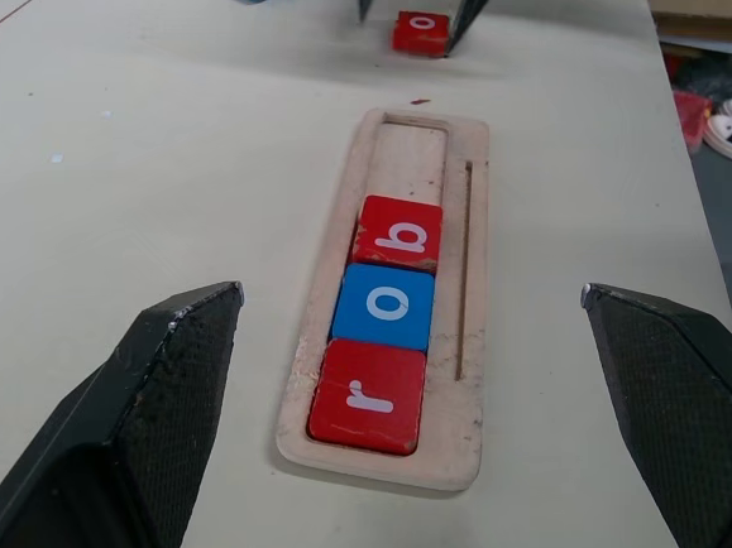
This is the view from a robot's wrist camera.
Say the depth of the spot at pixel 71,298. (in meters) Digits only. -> 0.170
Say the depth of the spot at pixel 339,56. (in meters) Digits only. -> 0.269
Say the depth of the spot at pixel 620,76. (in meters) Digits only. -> 0.273
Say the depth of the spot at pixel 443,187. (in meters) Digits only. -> 0.209
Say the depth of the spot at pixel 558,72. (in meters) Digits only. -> 0.270
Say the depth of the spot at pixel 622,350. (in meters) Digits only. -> 0.088
